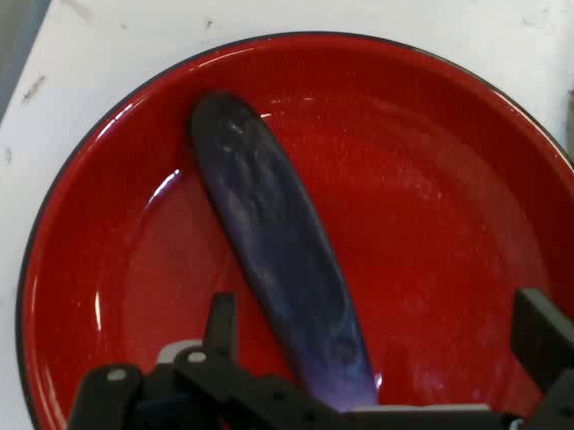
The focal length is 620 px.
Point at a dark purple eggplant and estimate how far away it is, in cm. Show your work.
Pixel: (278, 242)
Edge pixels: (244, 271), (325, 233)
Size in the image = sqrt((325 - 244)**2 + (271 - 233)**2) = 89 px
Actual size ~ 3.8 cm
Distance from the camera = focal length * actual size / size in the image = 620 * 3.8 / 89 = 26.5 cm
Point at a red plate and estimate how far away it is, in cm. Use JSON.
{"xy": [442, 161], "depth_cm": 30.1}
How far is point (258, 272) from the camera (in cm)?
25.8
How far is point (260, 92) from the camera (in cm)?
31.1
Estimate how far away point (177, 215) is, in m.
0.30
